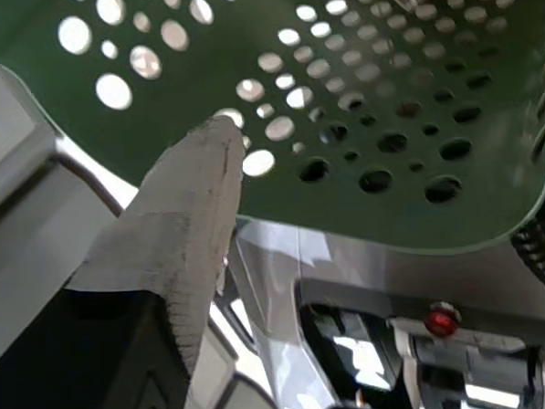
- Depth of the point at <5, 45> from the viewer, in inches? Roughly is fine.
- Around 13 inches
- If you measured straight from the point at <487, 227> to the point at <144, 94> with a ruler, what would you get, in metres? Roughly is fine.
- Around 0.24 metres
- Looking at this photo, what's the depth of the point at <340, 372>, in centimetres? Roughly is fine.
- Around 69 centimetres
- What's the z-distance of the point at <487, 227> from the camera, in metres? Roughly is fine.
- Around 0.27 metres
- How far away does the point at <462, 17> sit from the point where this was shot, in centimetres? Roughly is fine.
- Around 40 centimetres
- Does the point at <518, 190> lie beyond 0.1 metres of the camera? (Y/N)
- Y
